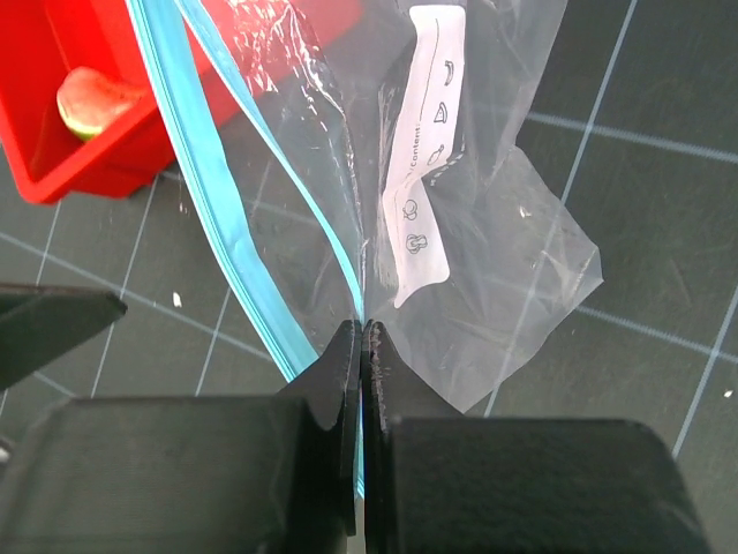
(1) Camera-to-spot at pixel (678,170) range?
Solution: approximately 26.1 cm
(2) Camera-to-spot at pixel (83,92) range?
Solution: approximately 37.0 cm
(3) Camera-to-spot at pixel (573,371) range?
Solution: approximately 27.5 cm
